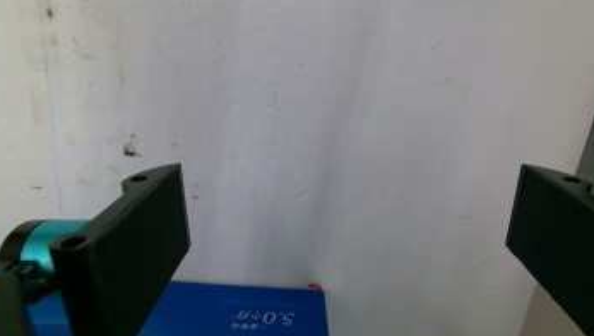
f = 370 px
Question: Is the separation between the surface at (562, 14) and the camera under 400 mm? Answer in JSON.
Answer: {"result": true}

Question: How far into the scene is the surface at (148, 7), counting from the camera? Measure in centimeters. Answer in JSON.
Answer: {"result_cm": 19.0}

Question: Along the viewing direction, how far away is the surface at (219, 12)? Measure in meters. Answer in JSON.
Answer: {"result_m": 0.191}

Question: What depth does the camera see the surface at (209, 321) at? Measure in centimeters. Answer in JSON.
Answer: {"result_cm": 20.3}

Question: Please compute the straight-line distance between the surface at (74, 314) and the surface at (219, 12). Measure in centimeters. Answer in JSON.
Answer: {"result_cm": 16.2}

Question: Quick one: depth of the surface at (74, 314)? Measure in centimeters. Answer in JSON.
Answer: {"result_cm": 6.6}

